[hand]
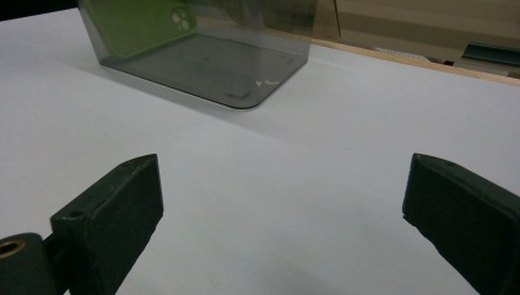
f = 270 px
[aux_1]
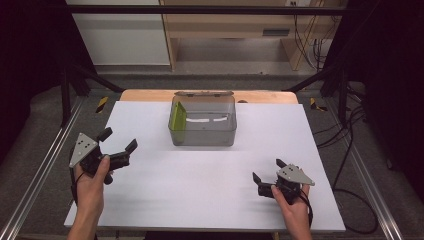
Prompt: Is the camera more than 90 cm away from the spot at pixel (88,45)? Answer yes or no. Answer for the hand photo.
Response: no

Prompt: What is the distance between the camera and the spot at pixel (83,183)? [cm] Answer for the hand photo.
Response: approx. 17.6 cm

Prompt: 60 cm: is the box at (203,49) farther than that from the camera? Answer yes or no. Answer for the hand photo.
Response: no

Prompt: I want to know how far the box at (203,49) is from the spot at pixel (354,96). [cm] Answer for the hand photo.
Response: approx. 16.4 cm

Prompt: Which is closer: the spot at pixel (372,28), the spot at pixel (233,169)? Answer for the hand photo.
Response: the spot at pixel (233,169)

